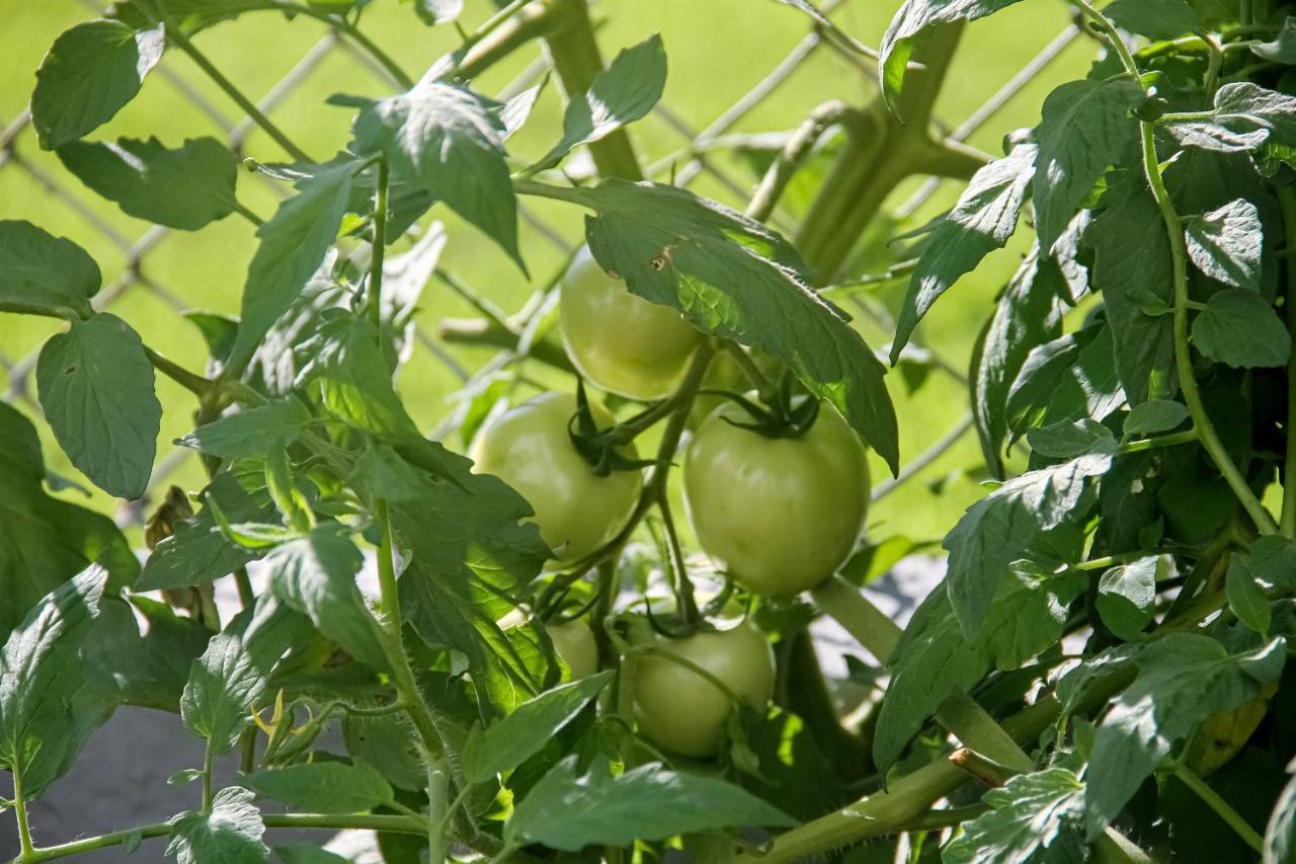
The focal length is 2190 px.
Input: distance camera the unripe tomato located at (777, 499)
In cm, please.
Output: 74.4 cm.
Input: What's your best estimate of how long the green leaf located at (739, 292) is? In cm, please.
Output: 10.7 cm.
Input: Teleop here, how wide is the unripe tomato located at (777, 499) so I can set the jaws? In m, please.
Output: 0.064 m.
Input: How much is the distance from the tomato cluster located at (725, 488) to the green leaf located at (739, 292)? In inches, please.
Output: 5.5 in.
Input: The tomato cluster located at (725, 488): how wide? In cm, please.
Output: 11.0 cm.
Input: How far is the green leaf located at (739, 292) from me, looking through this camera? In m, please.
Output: 0.624 m.
